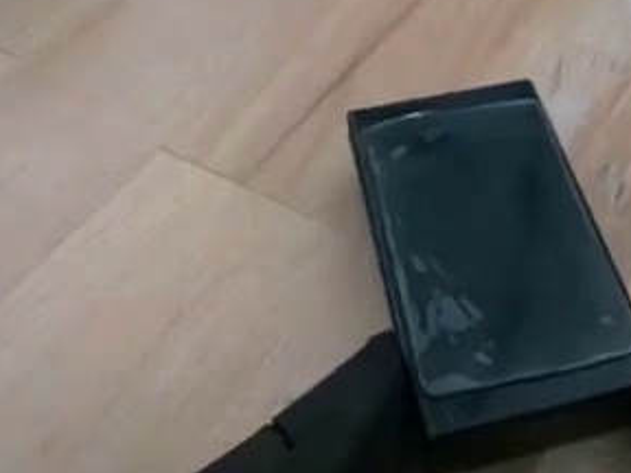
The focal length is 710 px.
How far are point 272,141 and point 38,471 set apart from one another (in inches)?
2.71

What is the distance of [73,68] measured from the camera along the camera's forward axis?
0.164m

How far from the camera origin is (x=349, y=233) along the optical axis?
0.415 ft

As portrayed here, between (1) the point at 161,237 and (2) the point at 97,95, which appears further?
(2) the point at 97,95

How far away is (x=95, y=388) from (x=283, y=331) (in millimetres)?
29

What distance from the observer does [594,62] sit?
0.467 feet

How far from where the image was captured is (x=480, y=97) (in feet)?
0.378

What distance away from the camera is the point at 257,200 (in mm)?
134

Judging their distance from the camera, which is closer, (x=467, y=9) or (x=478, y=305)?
(x=478, y=305)

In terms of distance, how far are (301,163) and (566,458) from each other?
7.2 cm

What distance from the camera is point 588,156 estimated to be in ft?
0.418

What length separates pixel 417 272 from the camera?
0.325 ft

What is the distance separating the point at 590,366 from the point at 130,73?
0.116 m

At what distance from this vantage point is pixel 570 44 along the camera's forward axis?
0.146 meters

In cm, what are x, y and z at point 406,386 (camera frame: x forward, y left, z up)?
(9.1, -1.2, -1.9)

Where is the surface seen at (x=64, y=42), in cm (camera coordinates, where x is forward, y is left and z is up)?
(17.0, 5.4, 4.3)

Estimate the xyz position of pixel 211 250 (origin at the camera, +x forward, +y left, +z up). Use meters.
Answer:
(0.129, 0.017, -0.002)

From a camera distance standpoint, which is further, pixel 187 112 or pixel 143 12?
pixel 143 12

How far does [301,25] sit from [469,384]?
0.102 metres

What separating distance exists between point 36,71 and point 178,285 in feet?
0.226

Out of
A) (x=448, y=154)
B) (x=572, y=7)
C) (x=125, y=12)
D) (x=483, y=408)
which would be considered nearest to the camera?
(x=483, y=408)

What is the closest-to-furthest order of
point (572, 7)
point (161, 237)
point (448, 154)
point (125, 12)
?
point (448, 154) → point (161, 237) → point (572, 7) → point (125, 12)

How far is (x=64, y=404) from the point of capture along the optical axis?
11.6 cm
